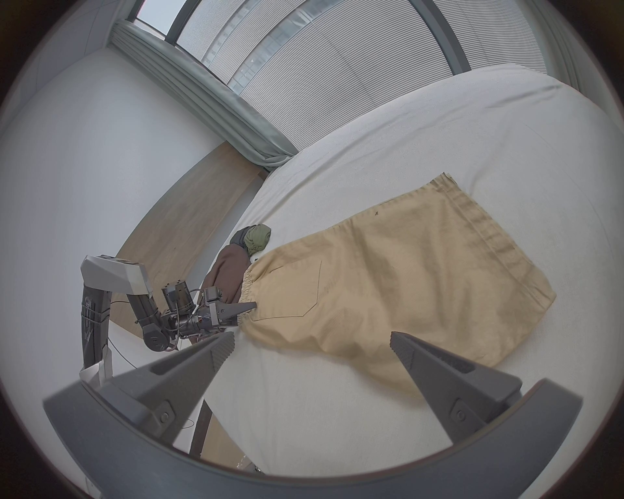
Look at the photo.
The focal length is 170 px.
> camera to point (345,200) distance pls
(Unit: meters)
Estimated at 0.384 meters.
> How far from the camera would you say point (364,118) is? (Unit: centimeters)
Close to 76.0 centimeters.
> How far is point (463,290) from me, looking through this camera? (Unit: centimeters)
14.0 centimeters, roughly.
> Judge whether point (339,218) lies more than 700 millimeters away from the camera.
nope
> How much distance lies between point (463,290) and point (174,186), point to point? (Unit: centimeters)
Roughly 129.4 centimeters in a straight line.
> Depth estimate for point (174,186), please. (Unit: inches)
Close to 32.4 inches.
